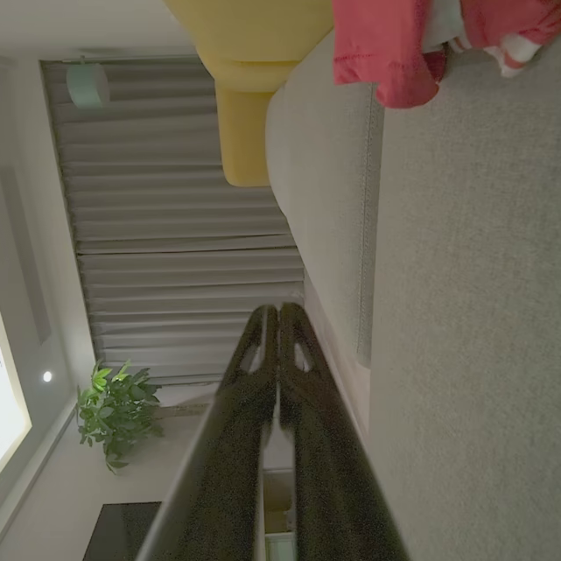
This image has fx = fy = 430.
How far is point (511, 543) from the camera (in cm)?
18.5
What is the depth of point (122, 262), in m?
3.812
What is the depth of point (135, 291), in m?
3.913
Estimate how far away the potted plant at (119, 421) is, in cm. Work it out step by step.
True span ≈ 74.9 cm
Endpoints: (115, 370), (123, 466)
Span in pixels = √((123 - 115)² + (466 - 370)²) = 96 px
Distance from the camera = focal length · true span / span in pixels = 430 · 74.9 / 96 = 335.5 cm
